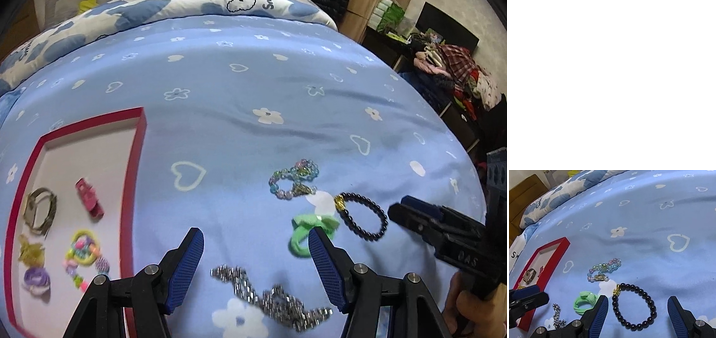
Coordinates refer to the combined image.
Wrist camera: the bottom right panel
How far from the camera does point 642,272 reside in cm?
18.5

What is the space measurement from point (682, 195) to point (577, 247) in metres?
0.314

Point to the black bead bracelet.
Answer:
(634, 305)

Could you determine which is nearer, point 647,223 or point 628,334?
point 628,334

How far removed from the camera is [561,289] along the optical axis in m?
0.257

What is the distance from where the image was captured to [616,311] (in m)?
0.161

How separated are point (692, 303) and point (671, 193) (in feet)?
1.032

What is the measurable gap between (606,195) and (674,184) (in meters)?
0.305

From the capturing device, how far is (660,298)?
143mm

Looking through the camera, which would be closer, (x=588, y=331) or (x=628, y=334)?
(x=588, y=331)

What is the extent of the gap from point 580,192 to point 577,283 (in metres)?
0.869

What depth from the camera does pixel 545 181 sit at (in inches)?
59.55

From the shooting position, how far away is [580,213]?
54.1cm

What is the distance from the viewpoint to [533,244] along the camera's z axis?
2.163 ft

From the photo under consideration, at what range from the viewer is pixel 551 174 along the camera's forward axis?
144.3 cm

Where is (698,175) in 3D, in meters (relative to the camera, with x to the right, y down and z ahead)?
(0.301, -0.307, 0.342)

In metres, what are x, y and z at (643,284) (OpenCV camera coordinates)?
(0.042, 0.041, 0.171)

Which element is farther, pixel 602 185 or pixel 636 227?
pixel 602 185
